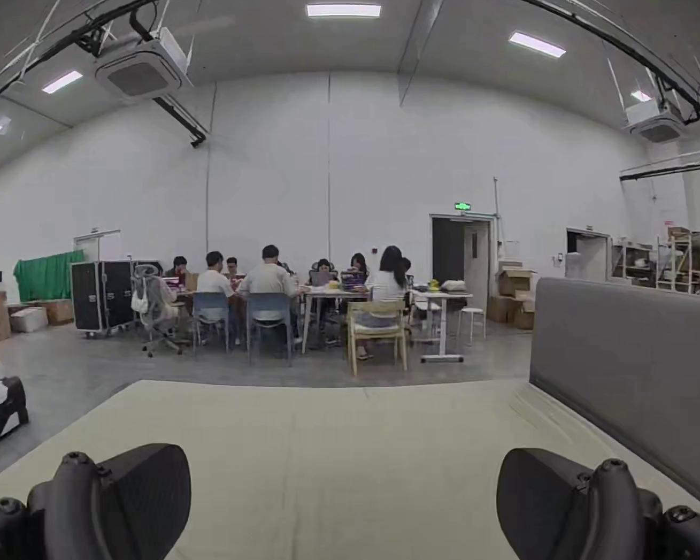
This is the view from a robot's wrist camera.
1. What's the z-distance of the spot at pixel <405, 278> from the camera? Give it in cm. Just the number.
287.9
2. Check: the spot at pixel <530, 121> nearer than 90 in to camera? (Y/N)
N
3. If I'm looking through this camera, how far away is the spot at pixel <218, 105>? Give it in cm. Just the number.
562.7
